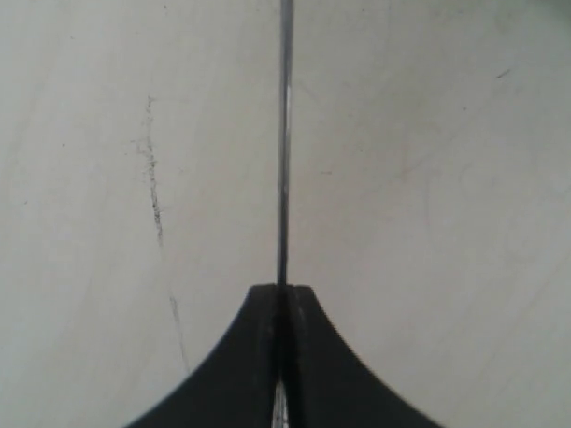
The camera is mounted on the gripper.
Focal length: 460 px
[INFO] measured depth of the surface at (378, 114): 0.17 m.
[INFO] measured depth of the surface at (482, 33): 0.16 m.
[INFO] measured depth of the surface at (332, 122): 0.18 m.
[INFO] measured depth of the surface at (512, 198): 0.17 m.
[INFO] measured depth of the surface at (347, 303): 0.20 m.
